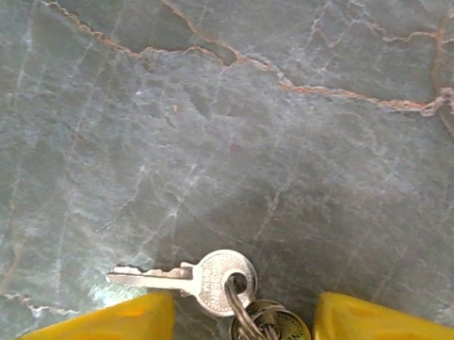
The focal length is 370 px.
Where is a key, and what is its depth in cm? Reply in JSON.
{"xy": [202, 280], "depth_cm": 9.5}
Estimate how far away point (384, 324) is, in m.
0.073
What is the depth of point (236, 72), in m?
0.097
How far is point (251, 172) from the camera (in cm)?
9.6
